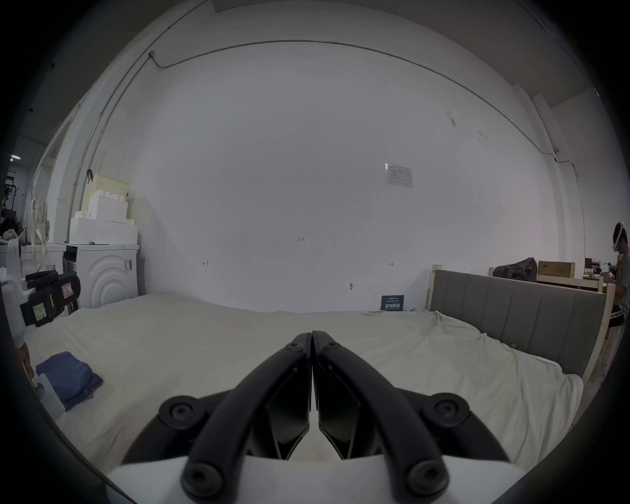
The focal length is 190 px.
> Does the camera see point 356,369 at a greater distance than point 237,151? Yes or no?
no
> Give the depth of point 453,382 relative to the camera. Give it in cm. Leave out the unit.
37.9
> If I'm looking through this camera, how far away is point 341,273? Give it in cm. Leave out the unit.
117.7
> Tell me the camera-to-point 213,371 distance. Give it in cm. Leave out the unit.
43.4
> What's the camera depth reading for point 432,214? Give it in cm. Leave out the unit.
121.6
